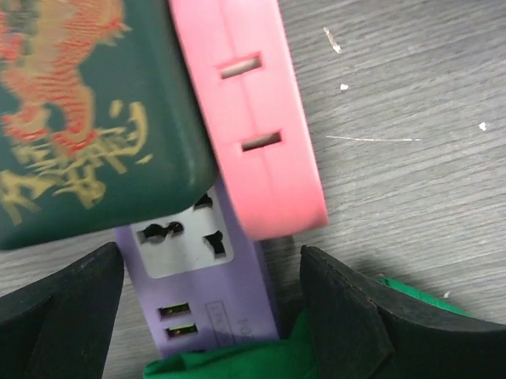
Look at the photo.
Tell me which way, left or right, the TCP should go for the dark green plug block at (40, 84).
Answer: left
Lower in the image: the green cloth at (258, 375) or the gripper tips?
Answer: the green cloth at (258, 375)
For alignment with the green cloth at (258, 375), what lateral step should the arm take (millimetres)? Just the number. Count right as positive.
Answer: 17
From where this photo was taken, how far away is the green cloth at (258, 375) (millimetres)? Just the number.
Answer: 132
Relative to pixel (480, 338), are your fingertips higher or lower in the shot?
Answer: higher
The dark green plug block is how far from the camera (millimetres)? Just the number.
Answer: 62
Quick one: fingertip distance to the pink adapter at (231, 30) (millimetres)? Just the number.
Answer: 102
